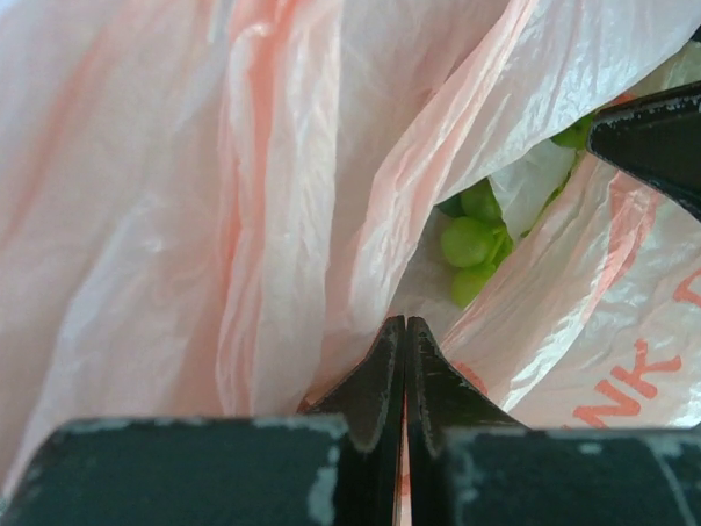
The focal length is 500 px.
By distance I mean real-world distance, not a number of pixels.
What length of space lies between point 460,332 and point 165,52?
0.126 metres

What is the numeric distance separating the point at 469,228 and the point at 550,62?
57 millimetres

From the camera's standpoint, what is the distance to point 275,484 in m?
0.032

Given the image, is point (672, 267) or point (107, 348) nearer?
point (672, 267)

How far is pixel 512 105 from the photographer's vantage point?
0.136 meters

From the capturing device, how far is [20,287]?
0.165 metres

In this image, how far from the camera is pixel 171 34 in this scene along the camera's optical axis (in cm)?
16.0

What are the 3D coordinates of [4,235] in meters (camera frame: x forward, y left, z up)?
(0.164, 0.103, 0.008)

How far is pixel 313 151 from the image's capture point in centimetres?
15.0

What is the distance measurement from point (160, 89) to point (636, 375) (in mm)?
171

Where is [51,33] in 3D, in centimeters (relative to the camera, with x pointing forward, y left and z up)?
(15.6, 8.5, 6.6)

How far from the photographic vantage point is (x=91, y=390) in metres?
0.169

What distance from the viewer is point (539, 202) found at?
0.160m

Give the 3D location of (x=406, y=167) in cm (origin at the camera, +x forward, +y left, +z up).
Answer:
(12.8, -1.5, 2.4)

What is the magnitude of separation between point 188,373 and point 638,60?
0.532ft

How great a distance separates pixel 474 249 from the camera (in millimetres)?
163

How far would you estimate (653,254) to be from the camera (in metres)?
0.144

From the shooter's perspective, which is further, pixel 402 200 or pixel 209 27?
pixel 209 27

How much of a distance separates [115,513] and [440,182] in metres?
0.113

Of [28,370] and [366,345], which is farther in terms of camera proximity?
[28,370]

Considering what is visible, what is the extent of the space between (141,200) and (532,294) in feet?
0.412
